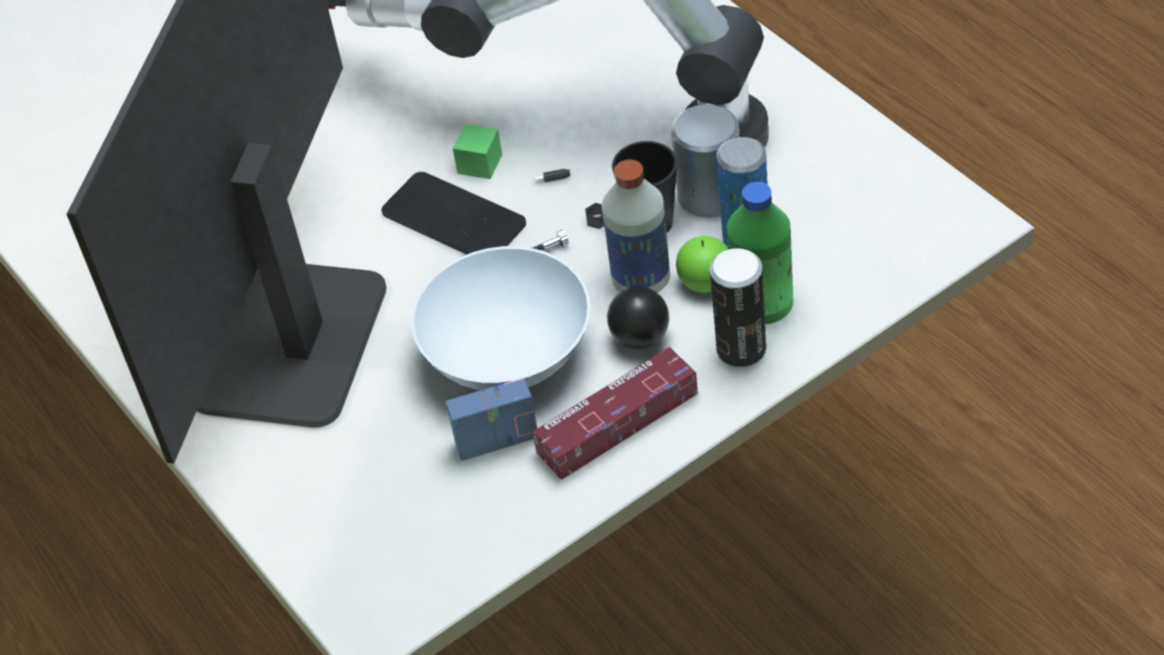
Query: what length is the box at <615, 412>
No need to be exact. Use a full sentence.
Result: The longest measurement of the box at <615, 412> is around 0.2 metres.
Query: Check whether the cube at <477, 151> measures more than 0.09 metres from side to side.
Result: no
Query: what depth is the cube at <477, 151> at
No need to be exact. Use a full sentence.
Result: The distance between the camera and the cube at <477, 151> comes out to 2.5 metres.
